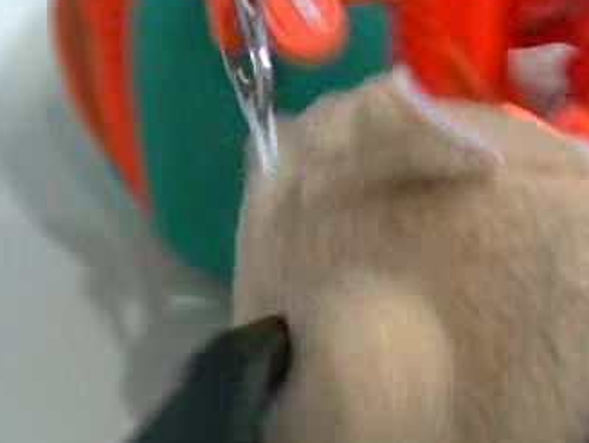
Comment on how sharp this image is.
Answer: The image is blurry and low in detail, with soft edges throughout.
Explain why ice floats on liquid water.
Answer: Ice floats because water expands as it freezes, making ice less dense than liquid water.
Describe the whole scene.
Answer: A fuzzy tan item fills much of the view, with a dark, blurry shape reaching toward it from the bottom. Behind it are bright orange-red and green items, along with a shiny metallic or clear piece near the top. A pale grey surface with soft shadows is on the left.
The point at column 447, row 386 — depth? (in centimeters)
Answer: 8.1 cm
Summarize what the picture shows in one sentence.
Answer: It is a close-up of a soft-looking tan item in front of orange-red and green items, beside a pale grey surface.
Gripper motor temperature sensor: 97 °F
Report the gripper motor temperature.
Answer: The gripper motor temperature is 97 °F.
